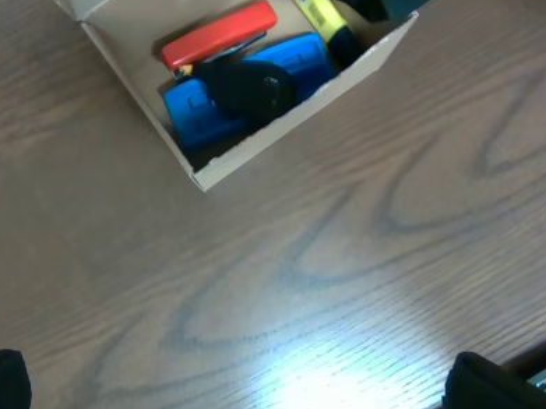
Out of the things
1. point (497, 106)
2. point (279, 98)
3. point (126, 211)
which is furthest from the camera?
point (497, 106)

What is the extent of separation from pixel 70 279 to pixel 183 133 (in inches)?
6.43

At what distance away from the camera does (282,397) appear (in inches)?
15.20

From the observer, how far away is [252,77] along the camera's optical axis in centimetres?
36.3

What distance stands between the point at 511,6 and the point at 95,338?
0.475 meters

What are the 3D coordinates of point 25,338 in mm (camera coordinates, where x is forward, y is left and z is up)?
(377, 218, -118)

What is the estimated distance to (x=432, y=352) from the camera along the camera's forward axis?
39.7cm

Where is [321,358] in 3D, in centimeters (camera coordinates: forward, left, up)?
(39.1, -4.1, -13.2)

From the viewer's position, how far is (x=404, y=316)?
0.398m

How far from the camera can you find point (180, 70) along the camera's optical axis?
374 mm

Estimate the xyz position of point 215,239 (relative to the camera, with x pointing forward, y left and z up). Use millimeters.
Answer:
(395, 51, -31)

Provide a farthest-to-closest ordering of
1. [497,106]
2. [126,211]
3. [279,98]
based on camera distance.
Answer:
[497,106], [126,211], [279,98]

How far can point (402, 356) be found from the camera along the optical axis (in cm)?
39.5

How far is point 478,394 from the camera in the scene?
86mm

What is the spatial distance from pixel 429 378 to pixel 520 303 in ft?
0.333

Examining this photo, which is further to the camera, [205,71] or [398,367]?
[398,367]

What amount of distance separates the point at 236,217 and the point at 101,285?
0.134 meters

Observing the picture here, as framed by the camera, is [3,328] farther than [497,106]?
No

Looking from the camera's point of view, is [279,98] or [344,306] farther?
[344,306]

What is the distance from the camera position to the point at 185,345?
0.385 m

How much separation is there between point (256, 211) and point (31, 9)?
281 mm

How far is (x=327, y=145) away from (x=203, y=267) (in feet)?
0.502

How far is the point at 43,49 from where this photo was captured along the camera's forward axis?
0.402m
